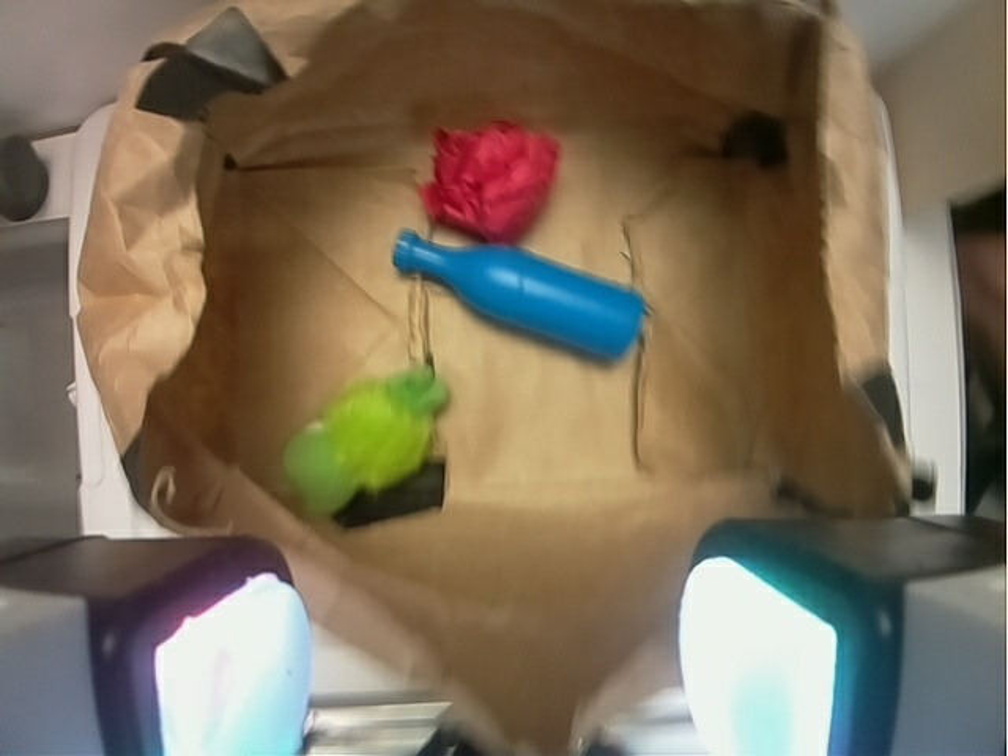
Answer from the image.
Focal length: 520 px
Of the two, the paper bag and the red paper ball, the farther is the red paper ball.
The red paper ball is roughly five centimetres across.
Between the paper bag located at (142, 282) and the red paper ball located at (493, 178), the distance is thirteen centimetres.
